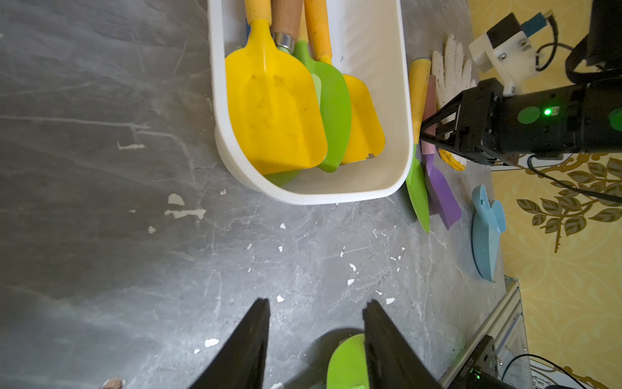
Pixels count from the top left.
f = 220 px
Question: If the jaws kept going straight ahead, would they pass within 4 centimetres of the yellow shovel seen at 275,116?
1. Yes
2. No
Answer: 2.

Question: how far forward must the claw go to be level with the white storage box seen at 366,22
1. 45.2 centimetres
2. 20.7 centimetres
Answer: 2.

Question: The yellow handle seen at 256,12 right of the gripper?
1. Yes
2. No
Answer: 2.

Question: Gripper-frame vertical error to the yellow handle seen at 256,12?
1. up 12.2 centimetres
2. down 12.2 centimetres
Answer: 1.

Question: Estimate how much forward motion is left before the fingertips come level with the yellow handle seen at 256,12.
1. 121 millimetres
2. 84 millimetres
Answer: 1.

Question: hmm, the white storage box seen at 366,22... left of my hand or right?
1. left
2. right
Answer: 2.

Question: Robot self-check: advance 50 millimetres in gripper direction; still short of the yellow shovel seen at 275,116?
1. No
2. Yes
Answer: 2.

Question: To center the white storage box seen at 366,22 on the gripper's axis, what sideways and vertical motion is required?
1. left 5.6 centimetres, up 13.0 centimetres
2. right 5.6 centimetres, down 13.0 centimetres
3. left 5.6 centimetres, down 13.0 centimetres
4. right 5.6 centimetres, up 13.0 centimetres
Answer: 4.

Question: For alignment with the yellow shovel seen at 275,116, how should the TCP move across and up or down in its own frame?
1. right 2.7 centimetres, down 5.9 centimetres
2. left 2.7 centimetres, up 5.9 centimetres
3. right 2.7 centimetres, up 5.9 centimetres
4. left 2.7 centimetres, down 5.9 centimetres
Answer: 2.

